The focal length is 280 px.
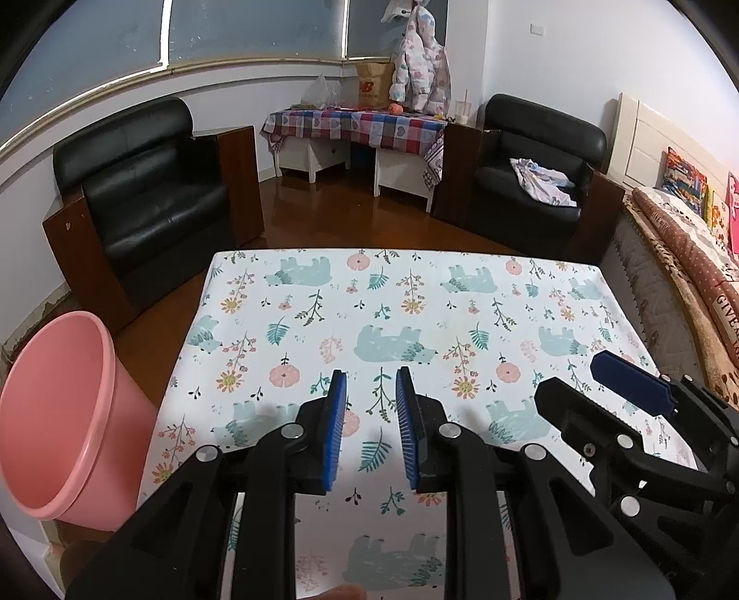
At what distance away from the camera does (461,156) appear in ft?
3.829

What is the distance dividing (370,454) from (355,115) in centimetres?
165.6

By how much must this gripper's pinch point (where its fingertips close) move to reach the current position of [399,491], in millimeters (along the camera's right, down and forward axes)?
(18, 80, 16)

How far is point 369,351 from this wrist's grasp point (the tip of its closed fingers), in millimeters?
95

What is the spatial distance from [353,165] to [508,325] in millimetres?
2165

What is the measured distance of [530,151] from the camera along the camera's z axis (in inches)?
50.14

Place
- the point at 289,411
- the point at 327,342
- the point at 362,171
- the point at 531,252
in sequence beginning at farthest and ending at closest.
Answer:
the point at 362,171 > the point at 531,252 > the point at 327,342 > the point at 289,411

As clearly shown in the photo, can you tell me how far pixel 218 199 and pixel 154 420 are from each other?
3.160ft

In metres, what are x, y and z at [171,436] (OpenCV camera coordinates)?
(-0.139, 0.093, 0.147)

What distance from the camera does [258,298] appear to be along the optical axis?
25.7cm

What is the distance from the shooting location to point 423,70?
4.027 ft

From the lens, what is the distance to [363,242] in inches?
50.15

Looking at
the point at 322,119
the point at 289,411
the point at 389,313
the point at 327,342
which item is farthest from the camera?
the point at 322,119

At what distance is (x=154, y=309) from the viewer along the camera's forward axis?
0.873m

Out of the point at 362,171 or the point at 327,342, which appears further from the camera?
the point at 362,171

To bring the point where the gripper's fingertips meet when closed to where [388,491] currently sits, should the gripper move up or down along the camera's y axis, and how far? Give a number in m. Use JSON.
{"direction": "down", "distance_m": 0.080}

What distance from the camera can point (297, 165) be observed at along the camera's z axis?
6.003 ft

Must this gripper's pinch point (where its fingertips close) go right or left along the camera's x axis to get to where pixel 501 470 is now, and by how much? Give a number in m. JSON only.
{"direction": "right", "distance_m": 0.037}

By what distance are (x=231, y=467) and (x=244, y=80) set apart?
6.838ft

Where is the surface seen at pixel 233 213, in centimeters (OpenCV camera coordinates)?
(-57.2, -38.1, 105.0)

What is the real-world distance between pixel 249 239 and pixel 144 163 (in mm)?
694

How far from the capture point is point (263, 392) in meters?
0.191

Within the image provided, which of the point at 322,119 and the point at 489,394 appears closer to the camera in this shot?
the point at 489,394

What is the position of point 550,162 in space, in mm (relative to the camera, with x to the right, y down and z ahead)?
(1019, -802, 1229)

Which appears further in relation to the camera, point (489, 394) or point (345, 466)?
point (489, 394)

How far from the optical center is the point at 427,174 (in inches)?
52.32

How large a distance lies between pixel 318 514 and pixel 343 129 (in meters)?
1.746
